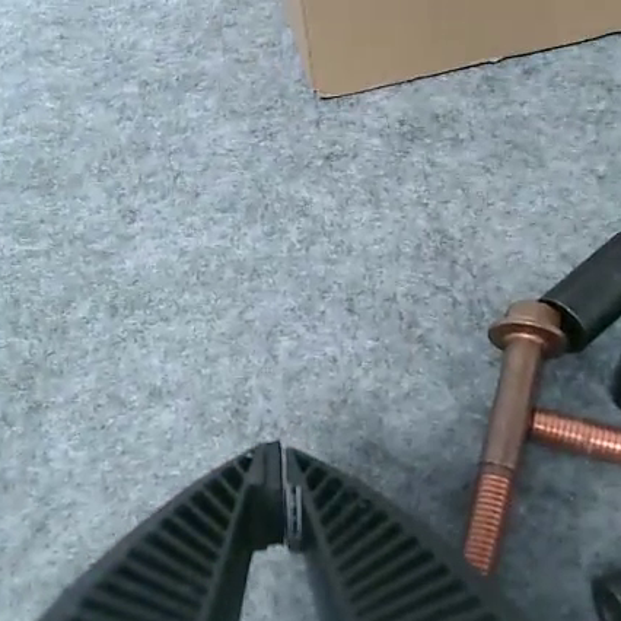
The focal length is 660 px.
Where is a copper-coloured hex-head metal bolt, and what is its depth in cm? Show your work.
Position in the image: (526, 334)
Edges: (469, 517), (538, 302)
Span in the image = sqrt((538 - 469)**2 + (517 - 302)**2) = 226 px
Physical span ~ 5.8 cm
Distance from the camera = focal length * physical span / span in the image = 660 * 5.8 / 226 = 16.9 cm
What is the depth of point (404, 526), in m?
0.102
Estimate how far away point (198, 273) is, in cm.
21.1
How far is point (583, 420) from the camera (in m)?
0.167
